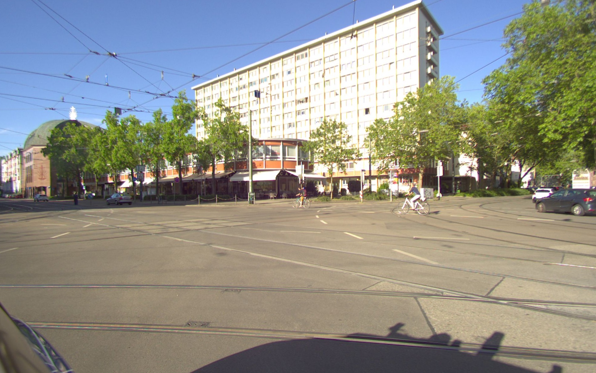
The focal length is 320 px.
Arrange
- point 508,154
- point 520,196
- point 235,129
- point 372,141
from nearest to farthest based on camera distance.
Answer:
point 235,129, point 372,141, point 508,154, point 520,196

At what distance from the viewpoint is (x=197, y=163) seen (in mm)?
49636

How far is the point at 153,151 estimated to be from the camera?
59.9m

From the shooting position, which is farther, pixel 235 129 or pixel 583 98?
pixel 235 129

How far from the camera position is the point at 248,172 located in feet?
135

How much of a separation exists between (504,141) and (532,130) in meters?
22.1

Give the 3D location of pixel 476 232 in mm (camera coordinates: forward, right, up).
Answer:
(7935, 4420, -1100)

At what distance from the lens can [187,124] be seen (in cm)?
4577

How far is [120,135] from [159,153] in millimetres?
10510

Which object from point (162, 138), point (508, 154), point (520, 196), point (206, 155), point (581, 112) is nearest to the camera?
point (581, 112)

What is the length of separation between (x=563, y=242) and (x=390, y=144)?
4262 cm

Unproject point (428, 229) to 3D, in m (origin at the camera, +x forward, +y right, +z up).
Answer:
(8.39, 3.43, -1.10)

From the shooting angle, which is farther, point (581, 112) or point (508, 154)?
point (508, 154)

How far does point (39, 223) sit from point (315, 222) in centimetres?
751

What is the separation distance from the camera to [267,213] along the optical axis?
12.9 meters

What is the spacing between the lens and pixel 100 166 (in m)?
69.6

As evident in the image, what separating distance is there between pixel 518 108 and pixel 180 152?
40.9m

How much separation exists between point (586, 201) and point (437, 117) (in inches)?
1257

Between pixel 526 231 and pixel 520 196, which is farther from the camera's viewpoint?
pixel 520 196

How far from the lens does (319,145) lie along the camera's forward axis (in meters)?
38.8

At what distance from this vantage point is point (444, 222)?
1048 centimetres

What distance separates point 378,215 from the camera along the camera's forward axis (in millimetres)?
12612

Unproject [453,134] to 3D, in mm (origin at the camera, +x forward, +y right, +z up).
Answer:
(42955, 20902, 6736)
